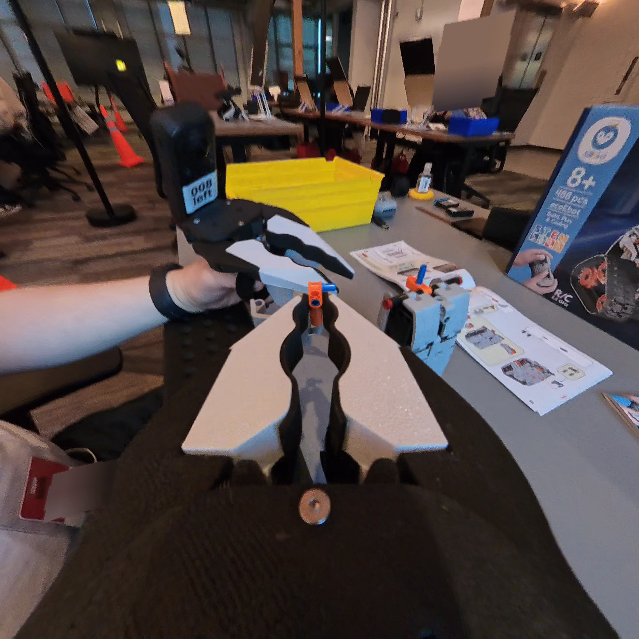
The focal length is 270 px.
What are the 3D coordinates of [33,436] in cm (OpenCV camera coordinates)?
(-26.1, 10.7, 24.4)

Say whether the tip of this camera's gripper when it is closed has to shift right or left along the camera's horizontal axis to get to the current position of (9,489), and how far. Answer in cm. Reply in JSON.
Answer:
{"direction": "left", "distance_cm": 21.1}

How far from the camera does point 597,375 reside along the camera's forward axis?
289 mm

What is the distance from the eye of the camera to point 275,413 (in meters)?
0.072

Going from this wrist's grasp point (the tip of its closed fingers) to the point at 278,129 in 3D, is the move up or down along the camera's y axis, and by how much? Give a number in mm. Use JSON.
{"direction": "up", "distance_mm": 1030}

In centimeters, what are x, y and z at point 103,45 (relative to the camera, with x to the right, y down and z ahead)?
(-356.5, -452.5, 442.1)

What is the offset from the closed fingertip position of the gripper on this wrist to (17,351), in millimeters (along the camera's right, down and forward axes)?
(-315, 47, 128)

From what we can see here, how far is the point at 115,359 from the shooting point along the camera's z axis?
39.8 cm

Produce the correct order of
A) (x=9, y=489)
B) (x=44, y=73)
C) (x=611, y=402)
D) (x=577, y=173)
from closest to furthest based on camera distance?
(x=9, y=489) → (x=611, y=402) → (x=577, y=173) → (x=44, y=73)

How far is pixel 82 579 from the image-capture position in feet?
0.146

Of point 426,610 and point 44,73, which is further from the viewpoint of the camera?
point 44,73

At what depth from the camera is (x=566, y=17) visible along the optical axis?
4.681 metres

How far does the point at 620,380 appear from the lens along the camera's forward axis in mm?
287

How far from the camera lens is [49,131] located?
2791mm

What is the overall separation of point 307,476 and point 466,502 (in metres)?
0.167

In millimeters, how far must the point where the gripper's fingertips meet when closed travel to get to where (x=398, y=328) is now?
87

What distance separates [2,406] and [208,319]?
29.8 centimetres

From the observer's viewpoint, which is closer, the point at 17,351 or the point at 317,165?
the point at 17,351

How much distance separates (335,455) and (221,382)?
6.85 inches

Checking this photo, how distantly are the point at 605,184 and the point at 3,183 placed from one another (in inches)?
166.32

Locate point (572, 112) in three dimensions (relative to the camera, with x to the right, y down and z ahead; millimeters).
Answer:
(4520, -3700, 4787)

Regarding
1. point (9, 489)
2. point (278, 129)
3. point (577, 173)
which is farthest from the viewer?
point (278, 129)

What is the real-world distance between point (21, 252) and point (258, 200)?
8.336 feet

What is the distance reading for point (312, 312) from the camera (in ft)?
0.461

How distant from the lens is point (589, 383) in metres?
0.281

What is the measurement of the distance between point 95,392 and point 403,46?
9.493ft

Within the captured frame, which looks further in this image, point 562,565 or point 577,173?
point 577,173
